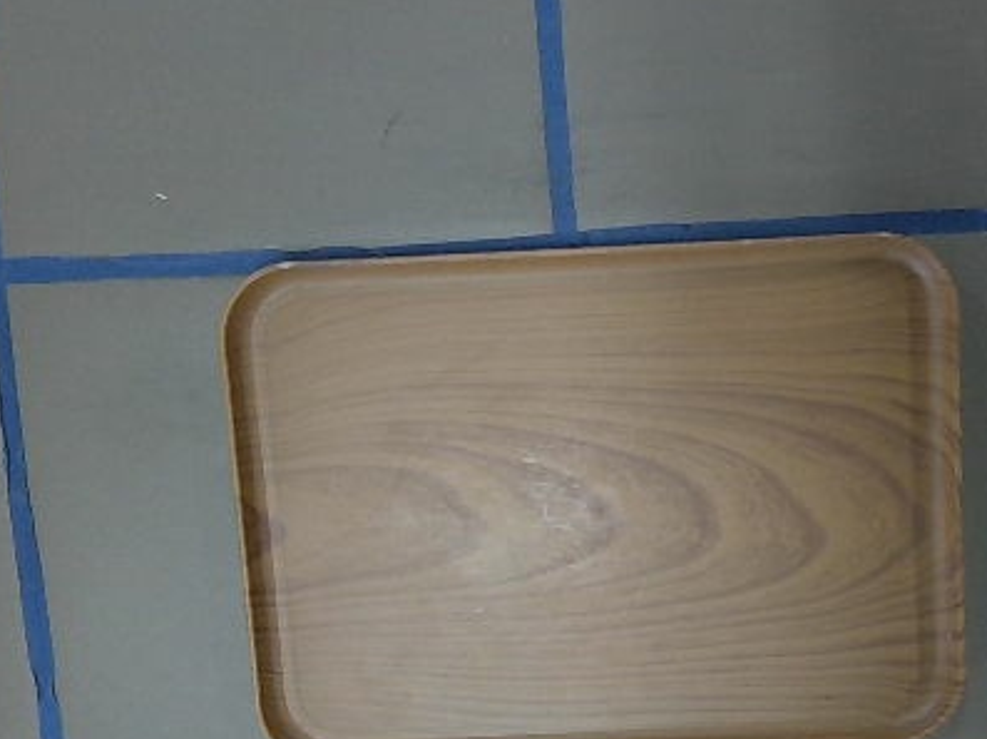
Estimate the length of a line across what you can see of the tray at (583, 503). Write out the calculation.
True size ≈ 30.9 cm
Edge pixels: (241, 518), (959, 487)
Size in the image = sqrt((959 - 241)^2 + (518 - 487)^2) = 719 px
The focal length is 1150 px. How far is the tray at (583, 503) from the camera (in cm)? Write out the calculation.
Distance = focal length * true size / size in the image = 1150 * 30.9 / 719 = 49.4 cm
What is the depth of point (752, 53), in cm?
47.7
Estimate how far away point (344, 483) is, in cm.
49.6
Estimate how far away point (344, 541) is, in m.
0.499
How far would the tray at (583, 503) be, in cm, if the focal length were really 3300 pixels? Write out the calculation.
Distance = focal length * true size / size in the image = 3300 * 30.9 / 719 = 141.8 cm
